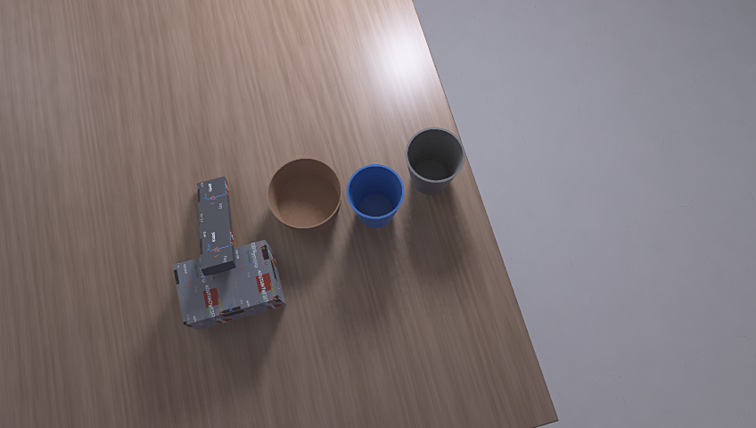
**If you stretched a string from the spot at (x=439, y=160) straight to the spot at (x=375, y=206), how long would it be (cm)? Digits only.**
11.7

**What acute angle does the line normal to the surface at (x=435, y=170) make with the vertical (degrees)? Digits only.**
0

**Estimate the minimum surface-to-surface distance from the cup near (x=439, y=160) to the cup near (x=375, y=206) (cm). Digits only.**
1.7

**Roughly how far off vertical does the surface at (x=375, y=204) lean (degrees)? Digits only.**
90

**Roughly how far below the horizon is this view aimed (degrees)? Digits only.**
73

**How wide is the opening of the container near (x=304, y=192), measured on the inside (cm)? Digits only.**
10.0

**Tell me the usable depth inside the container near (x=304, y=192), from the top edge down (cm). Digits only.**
4.6

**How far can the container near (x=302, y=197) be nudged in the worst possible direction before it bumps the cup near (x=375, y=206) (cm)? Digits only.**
1.3

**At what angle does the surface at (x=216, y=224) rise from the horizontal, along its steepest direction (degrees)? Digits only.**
28

